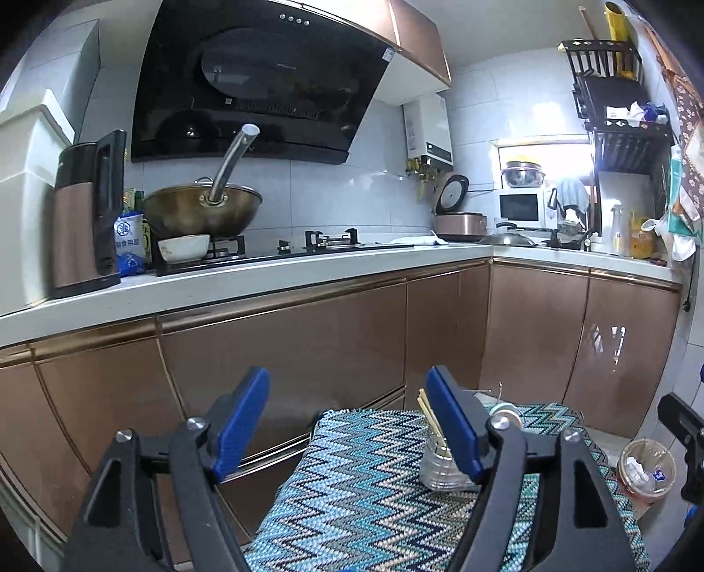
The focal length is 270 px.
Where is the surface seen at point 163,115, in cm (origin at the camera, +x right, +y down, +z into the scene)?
(-56.0, -54.8, 53.1)

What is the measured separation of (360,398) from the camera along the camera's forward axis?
63.0 centimetres

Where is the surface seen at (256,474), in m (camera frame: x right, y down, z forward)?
(-0.194, 0.377, 0.455)

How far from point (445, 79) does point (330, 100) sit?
0.684 metres

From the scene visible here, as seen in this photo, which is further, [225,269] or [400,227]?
[400,227]

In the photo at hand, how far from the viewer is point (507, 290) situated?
3.255 feet

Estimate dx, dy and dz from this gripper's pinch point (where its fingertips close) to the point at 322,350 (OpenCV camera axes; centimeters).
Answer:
(-5.2, 7.4, 40.2)

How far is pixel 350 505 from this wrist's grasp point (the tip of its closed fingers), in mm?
337

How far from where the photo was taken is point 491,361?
1.090 m

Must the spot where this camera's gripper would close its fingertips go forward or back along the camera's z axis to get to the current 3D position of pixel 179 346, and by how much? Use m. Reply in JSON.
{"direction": "forward", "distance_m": 0.222}

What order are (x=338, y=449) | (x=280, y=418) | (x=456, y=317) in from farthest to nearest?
(x=456, y=317), (x=280, y=418), (x=338, y=449)

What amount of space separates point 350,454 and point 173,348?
0.353 meters

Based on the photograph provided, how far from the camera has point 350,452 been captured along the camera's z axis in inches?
17.21

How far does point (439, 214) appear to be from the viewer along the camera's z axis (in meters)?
1.521

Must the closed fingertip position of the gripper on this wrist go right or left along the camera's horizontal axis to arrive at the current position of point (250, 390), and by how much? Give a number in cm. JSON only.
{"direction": "left", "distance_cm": 4.1}

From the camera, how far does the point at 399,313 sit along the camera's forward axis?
2.199 ft

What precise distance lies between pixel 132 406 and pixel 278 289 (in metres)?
0.329

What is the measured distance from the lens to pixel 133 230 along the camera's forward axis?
48.0cm

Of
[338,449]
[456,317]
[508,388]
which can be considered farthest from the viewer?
[508,388]

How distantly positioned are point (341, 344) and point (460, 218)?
116.3 cm

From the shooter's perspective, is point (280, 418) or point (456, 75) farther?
point (456, 75)

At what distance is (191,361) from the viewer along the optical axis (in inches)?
14.43

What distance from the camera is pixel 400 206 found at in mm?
1427

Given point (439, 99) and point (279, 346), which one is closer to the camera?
point (279, 346)

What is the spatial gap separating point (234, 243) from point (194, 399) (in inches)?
17.59

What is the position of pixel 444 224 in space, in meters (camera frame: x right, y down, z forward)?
(0.557, -0.417, 1.459)

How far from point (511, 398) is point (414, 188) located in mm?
1256
